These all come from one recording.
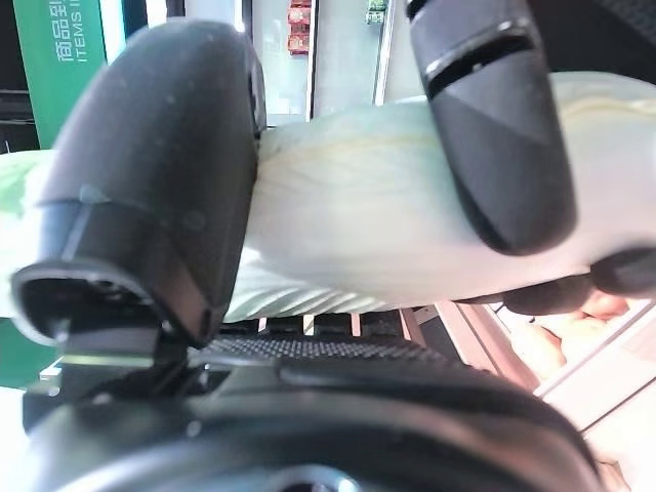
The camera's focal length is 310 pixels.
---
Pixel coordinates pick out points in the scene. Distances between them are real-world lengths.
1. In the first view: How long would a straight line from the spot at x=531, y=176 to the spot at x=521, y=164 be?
around 0.003 metres
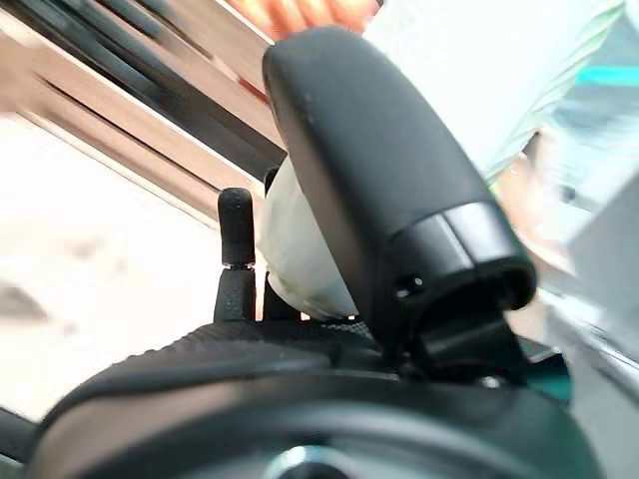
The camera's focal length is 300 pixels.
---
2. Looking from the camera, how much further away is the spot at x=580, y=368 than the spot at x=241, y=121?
around 0.593 metres
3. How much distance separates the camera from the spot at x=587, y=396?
around 0.953 metres
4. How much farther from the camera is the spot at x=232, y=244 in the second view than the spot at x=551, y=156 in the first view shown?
0.076 metres
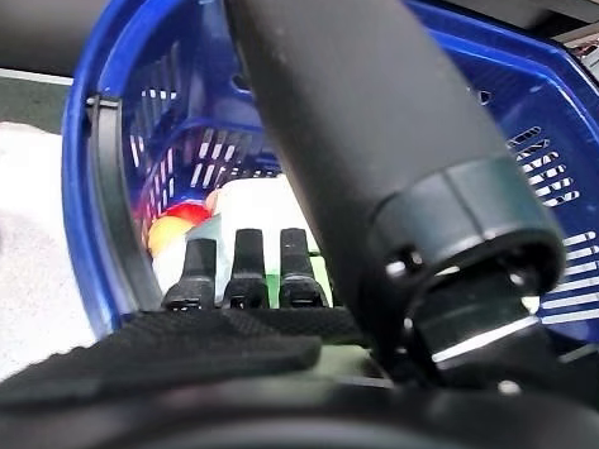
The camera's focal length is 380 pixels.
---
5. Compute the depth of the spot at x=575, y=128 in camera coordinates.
around 0.312 metres
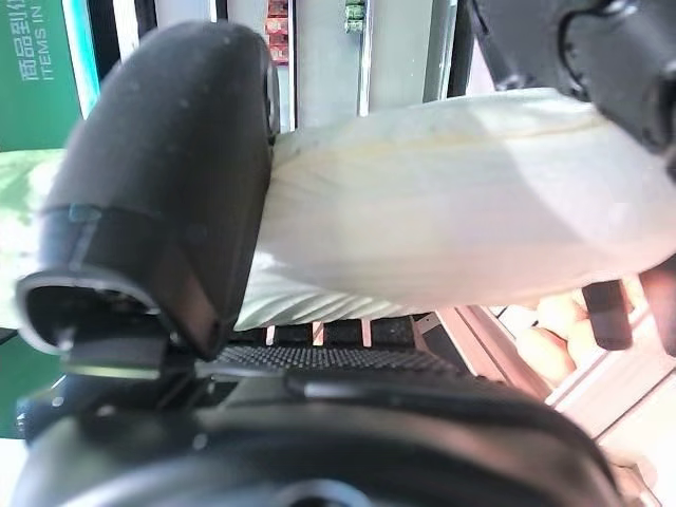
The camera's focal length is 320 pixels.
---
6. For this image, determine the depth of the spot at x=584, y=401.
around 0.273 metres
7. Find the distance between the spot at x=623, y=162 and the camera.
around 0.073 metres
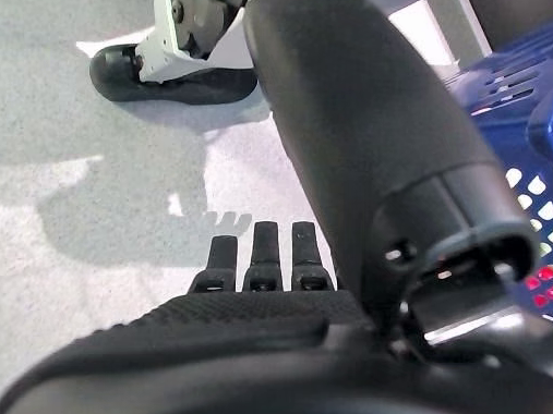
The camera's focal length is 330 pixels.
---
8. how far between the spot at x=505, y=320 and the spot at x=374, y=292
around 0.020 metres
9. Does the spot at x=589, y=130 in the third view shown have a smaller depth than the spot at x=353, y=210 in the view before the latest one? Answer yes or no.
no
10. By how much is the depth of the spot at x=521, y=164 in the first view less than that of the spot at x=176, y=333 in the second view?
0.304 metres
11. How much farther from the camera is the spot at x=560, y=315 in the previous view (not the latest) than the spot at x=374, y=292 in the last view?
0.322 metres
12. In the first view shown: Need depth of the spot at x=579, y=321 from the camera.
around 0.348 metres
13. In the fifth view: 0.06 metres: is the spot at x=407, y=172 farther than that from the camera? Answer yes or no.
no
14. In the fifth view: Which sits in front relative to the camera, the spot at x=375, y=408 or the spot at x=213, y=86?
the spot at x=375, y=408
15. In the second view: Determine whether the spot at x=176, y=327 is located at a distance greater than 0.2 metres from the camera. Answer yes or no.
yes
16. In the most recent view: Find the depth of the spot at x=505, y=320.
around 0.048 metres
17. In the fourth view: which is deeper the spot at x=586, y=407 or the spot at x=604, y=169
the spot at x=586, y=407
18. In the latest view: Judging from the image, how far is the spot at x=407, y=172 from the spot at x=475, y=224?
around 0.011 metres
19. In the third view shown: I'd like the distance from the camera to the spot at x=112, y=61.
around 0.213 metres
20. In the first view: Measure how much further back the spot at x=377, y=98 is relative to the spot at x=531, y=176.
around 2.035 metres
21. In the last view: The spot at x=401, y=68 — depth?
around 0.056 metres
